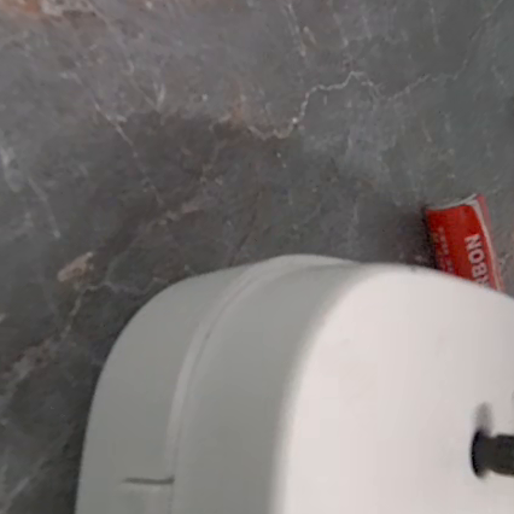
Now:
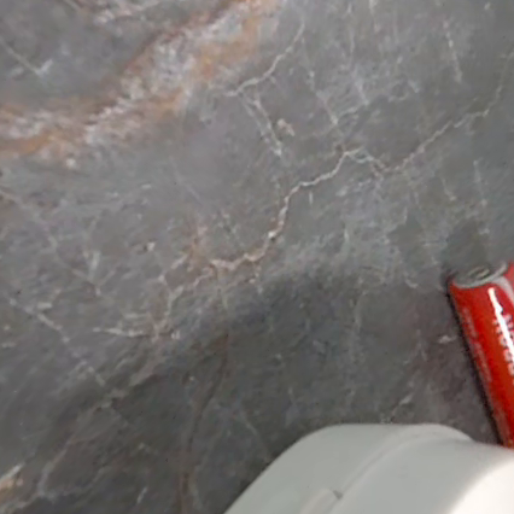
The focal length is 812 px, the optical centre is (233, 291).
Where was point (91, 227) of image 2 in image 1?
[160, 64]
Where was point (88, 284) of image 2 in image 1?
[155, 112]
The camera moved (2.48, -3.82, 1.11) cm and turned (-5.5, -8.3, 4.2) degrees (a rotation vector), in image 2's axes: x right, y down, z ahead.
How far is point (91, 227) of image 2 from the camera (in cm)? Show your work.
In image 1: (160, 64)
Lens distortion: small, but non-square pixels can throw off triangulation
Depth ≈ 11.8 cm
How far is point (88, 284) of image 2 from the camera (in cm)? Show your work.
In image 1: (155, 112)
Lens distortion: small, but non-square pixels can throw off triangulation
Depth ≈ 11.8 cm
